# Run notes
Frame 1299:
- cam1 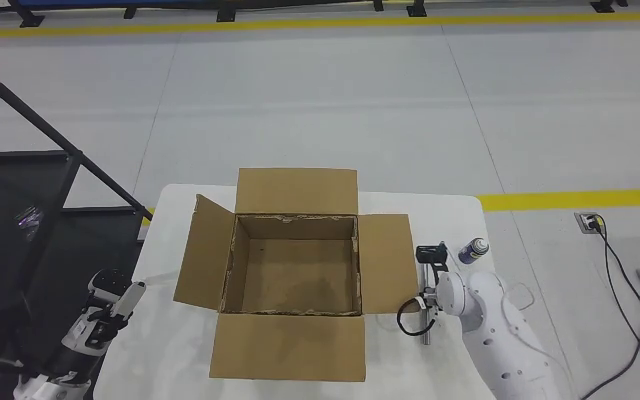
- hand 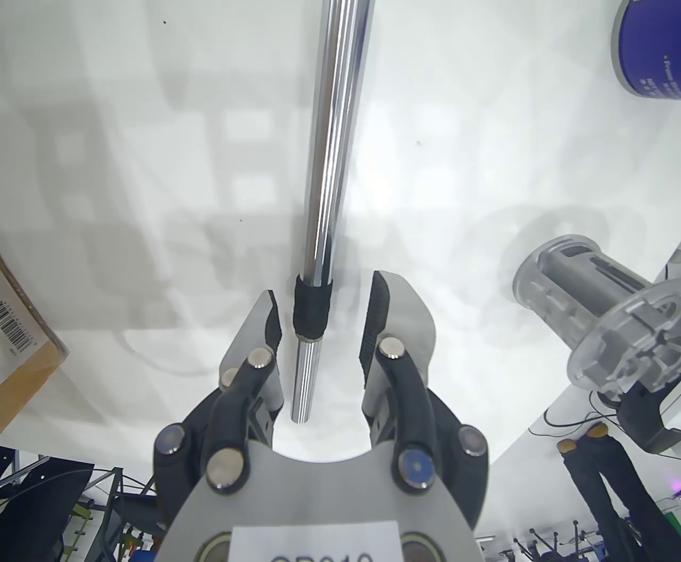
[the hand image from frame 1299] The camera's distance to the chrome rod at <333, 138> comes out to 83mm.
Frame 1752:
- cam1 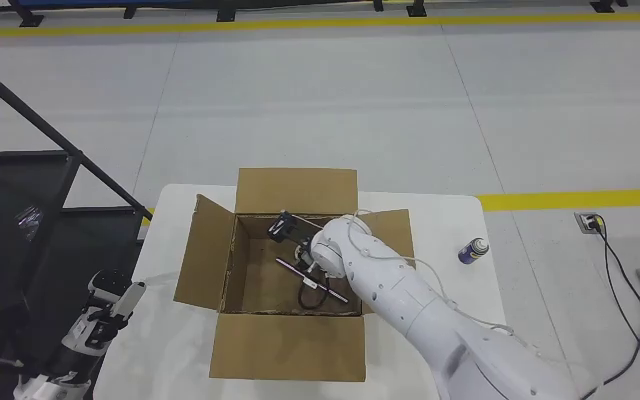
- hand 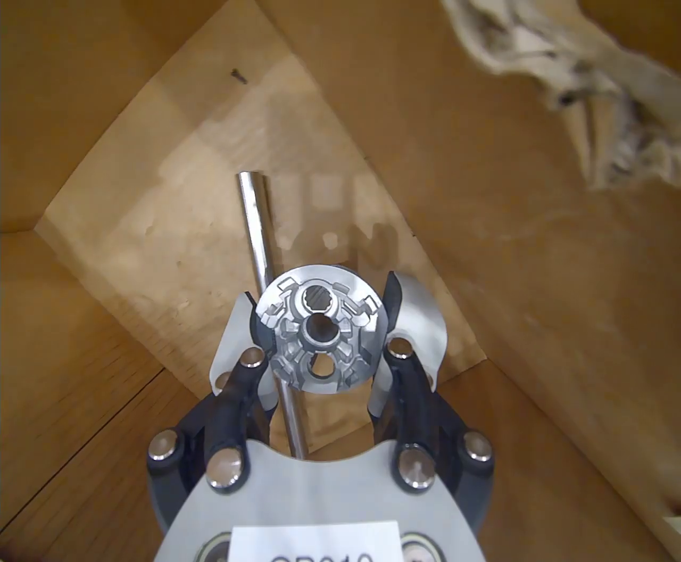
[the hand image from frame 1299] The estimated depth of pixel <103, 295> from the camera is 143mm.
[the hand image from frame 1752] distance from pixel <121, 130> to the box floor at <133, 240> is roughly 72mm
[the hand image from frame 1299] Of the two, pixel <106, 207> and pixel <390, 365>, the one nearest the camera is pixel <390, 365>.
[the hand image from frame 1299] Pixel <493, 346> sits 167mm from the camera.
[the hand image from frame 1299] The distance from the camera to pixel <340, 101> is 77mm.
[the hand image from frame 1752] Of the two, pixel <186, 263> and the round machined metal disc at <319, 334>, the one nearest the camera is the round machined metal disc at <319, 334>.
